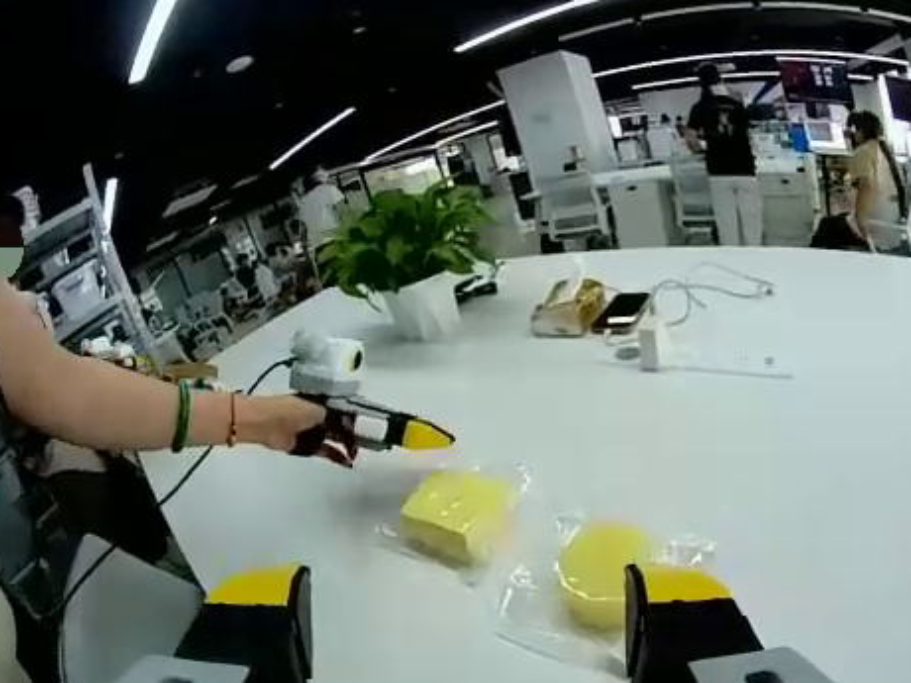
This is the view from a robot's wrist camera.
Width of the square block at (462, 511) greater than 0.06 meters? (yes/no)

Yes

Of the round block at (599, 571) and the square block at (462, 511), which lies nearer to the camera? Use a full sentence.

From the camera's viewpoint, the closer of the round block at (599, 571) and the square block at (462, 511) is the round block.

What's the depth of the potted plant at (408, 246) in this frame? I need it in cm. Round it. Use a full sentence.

The depth of the potted plant at (408, 246) is 74 centimeters.

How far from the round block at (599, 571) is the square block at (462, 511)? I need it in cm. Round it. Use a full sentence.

The 3D distance between the square block at (462, 511) and the round block at (599, 571) comes to 14 centimeters.

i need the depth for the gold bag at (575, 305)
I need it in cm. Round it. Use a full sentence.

The z-distance from the camera to the gold bag at (575, 305) is 67 centimeters.

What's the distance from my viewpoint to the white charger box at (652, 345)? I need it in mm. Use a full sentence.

The depth of the white charger box at (652, 345) is 516 millimeters.

